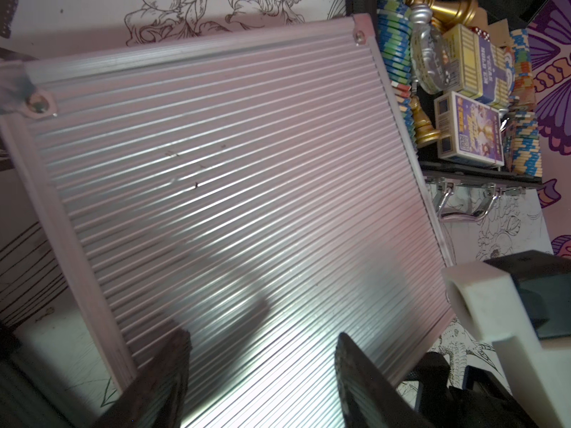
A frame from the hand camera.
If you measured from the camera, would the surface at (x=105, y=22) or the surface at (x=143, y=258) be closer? The surface at (x=143, y=258) is closer.
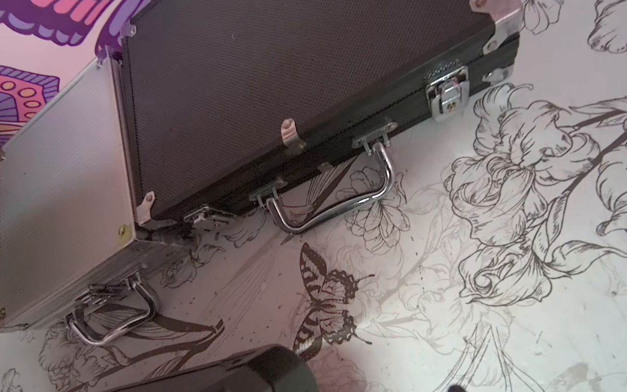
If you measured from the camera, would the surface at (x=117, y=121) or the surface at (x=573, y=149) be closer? The surface at (x=573, y=149) is closer.
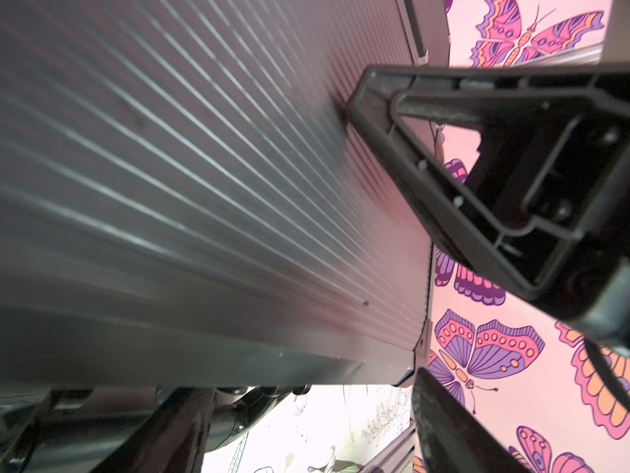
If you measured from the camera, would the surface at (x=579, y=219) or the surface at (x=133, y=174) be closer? The surface at (x=133, y=174) is closer.
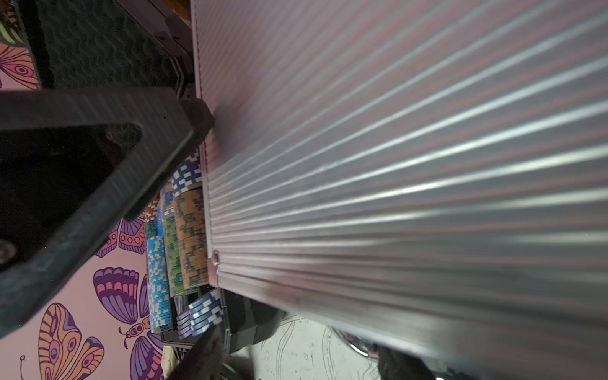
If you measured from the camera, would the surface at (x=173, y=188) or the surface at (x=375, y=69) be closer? The surface at (x=375, y=69) is closer.
